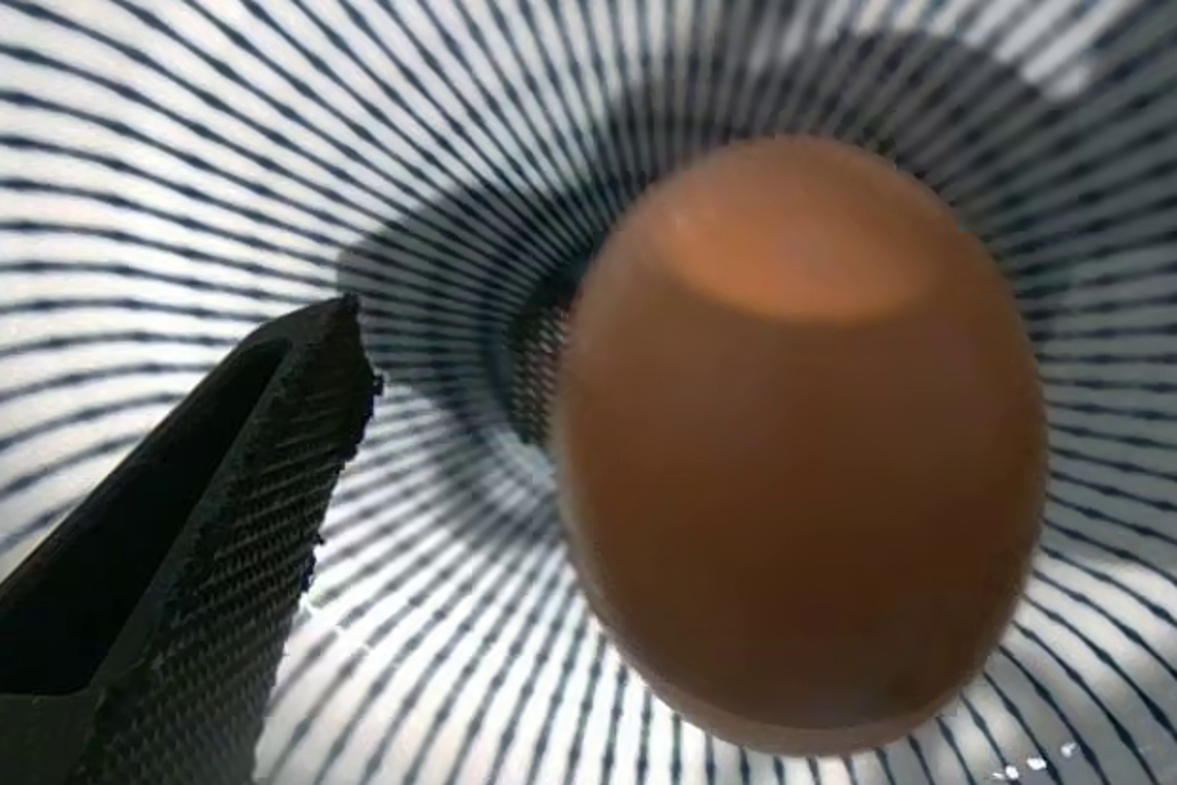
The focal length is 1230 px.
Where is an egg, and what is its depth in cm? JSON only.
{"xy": [795, 383], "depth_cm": 9.1}
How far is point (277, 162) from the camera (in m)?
0.121
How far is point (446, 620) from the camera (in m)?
0.156
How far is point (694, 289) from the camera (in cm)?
9.2
